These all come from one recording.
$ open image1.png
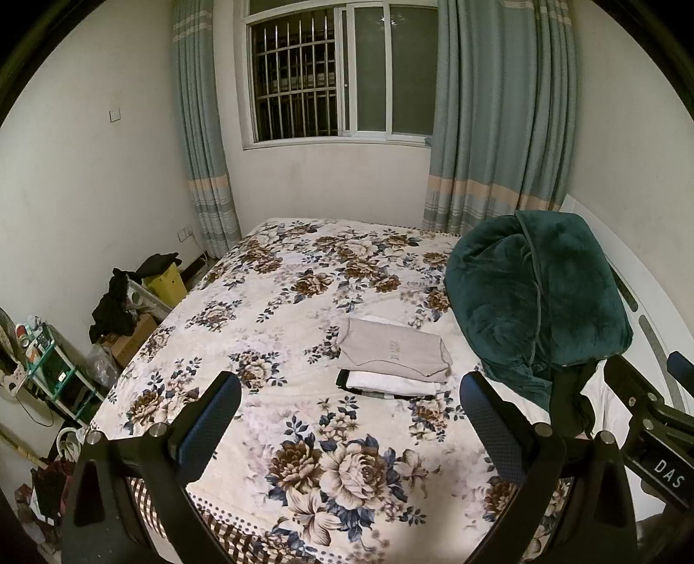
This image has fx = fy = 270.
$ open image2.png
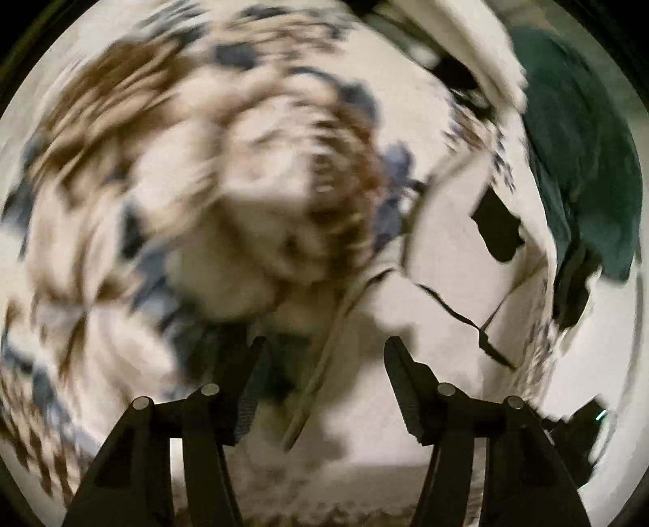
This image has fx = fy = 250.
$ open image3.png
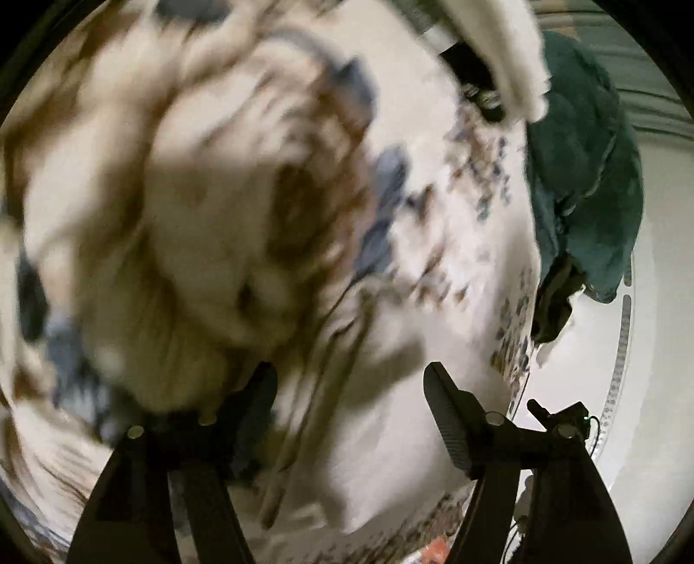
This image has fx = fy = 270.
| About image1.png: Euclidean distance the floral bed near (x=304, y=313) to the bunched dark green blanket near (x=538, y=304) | 87 cm. |
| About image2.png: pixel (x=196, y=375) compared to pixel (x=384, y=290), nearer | Pixel (x=196, y=375). |
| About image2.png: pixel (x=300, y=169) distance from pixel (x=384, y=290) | 11 cm. |
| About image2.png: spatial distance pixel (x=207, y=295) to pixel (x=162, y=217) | 5 cm. |
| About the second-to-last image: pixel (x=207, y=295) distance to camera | 13 cm. |
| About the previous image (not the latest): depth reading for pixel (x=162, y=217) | 12 cm. |
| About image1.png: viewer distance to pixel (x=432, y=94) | 124 cm. |
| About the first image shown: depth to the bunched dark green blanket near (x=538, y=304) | 77 cm. |
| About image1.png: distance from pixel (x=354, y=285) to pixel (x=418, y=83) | 131 cm. |
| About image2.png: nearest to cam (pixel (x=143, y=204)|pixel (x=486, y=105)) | Pixel (x=143, y=204). |
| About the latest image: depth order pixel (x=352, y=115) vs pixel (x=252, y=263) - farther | Pixel (x=352, y=115). |
